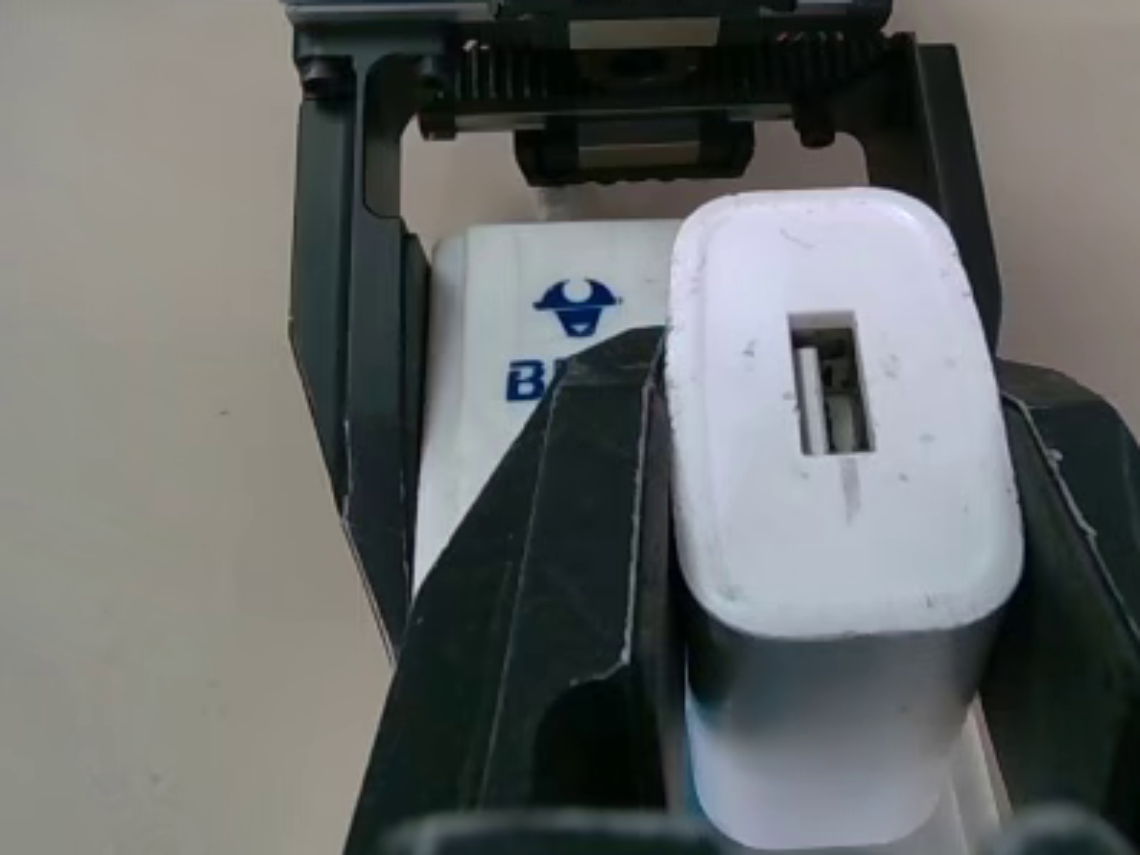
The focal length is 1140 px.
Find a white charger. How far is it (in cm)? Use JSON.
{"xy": [850, 548], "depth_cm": 7.1}
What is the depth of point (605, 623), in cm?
6.1
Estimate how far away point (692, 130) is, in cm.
16.8
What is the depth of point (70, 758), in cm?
13.8
